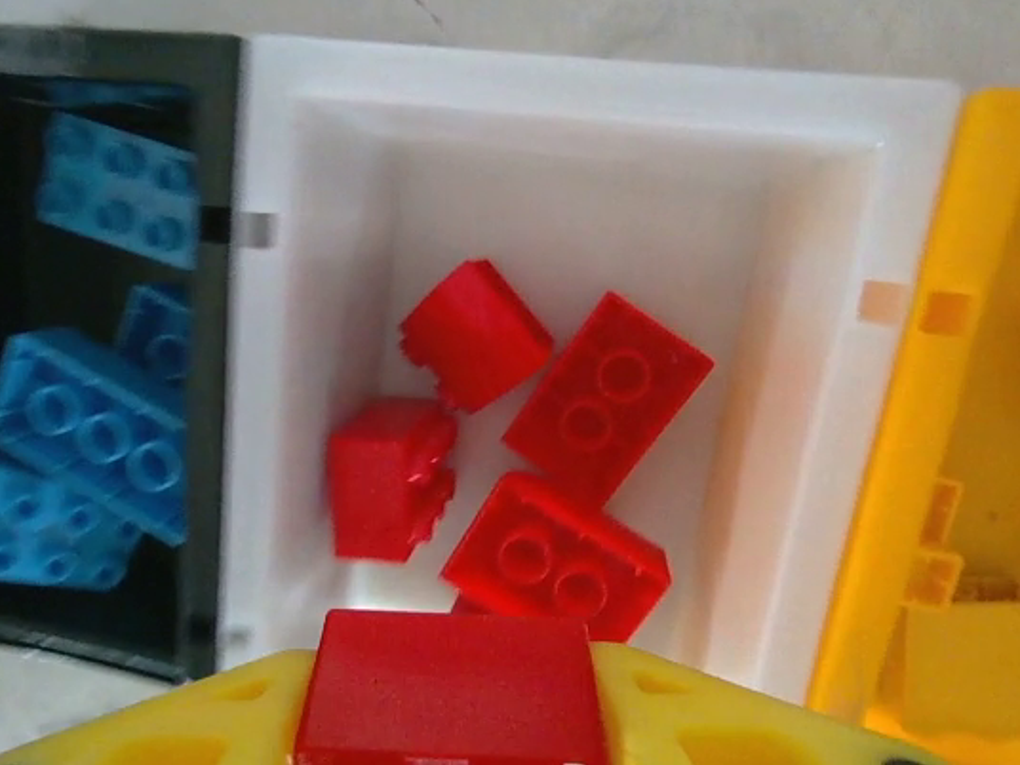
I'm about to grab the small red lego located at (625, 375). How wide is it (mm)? Close to 31 mm.
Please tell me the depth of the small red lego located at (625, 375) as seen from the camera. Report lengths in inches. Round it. Its depth is about 7 in.
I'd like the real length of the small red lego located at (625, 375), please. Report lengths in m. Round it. Around 0.05 m long.
